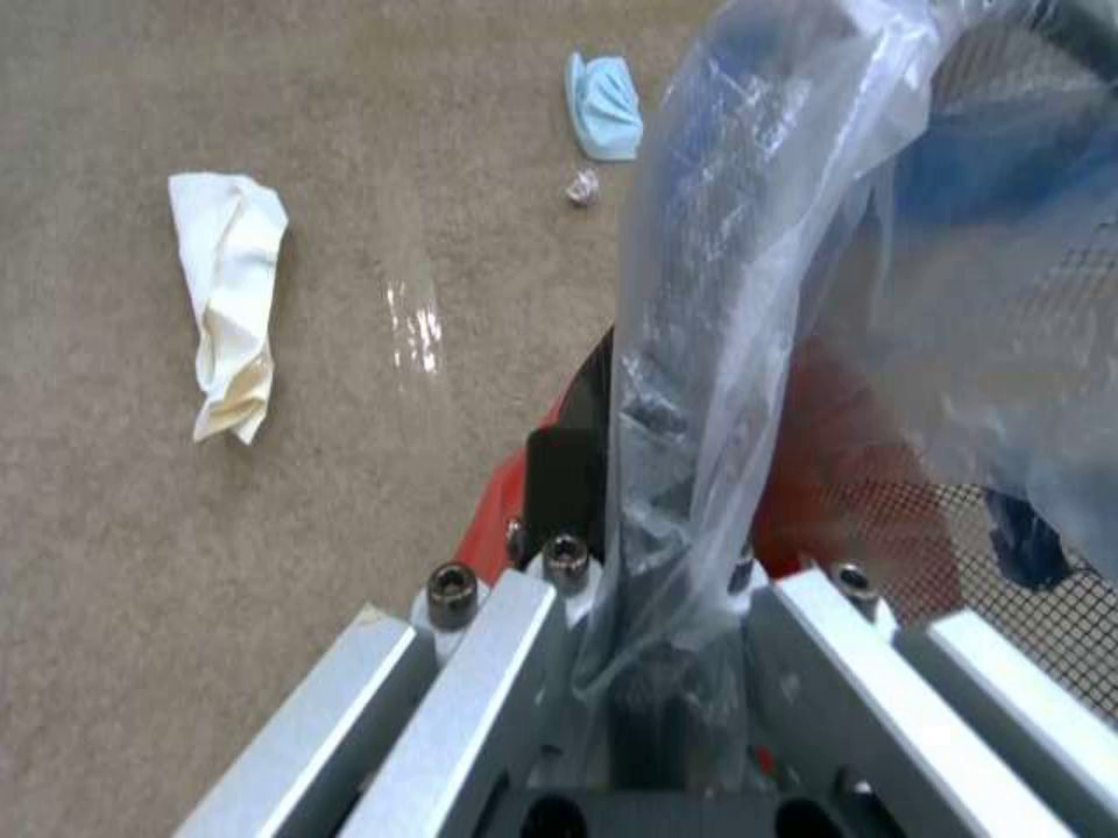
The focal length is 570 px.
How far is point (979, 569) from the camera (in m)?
0.186
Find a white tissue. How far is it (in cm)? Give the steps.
Location: (231, 222)
Endpoints: (224, 175), (251, 439)
Span in pixels = sqrt((251 - 224)^2 + (439 - 175)^2) = 265 px
Real span ≈ 20.7 cm
Distance from the camera = focal length * real span / span in pixels = 570 * 20.7 / 265 = 44.5 cm
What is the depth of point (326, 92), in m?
0.613
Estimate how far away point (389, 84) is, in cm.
62.8
